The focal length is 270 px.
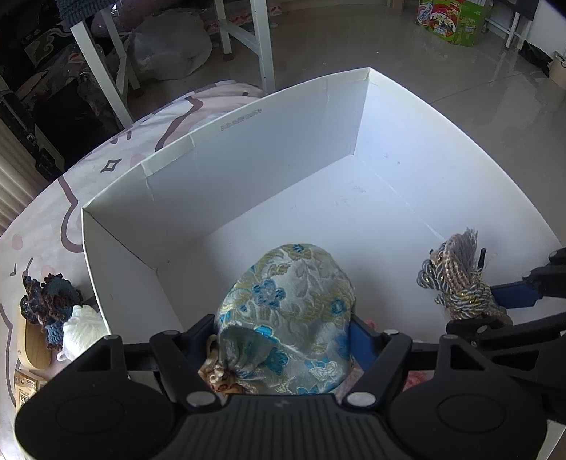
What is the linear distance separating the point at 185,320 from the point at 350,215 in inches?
7.18

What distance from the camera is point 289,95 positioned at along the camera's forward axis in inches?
8.12

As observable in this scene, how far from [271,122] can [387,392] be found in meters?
0.210

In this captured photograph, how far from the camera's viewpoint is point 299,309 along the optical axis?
0.117 metres

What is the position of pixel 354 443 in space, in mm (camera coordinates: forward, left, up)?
(41, -15, -43)

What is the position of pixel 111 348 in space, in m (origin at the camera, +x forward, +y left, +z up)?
(0.076, 0.062, -0.040)

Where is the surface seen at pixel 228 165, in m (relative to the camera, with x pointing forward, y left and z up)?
(0.220, 0.045, 0.055)

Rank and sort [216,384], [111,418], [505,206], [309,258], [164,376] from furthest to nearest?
[505,206] > [309,258] > [216,384] > [164,376] > [111,418]

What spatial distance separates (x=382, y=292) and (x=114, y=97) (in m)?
0.507

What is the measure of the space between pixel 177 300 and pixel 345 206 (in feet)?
0.602

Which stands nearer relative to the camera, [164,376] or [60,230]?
[164,376]

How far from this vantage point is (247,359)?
0.111m

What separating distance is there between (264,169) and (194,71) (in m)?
0.732

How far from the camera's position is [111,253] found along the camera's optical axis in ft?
0.536

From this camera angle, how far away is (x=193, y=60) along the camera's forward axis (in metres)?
0.751

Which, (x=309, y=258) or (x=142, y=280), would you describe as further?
(x=142, y=280)

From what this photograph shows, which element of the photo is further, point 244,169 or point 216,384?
point 244,169

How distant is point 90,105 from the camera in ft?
1.659

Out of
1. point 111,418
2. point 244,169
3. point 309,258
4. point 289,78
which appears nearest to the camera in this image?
point 111,418

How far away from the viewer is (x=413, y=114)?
201 mm

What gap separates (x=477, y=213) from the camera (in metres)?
0.194

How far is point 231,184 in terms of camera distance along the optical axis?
23.7cm

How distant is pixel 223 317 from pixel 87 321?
0.501 feet
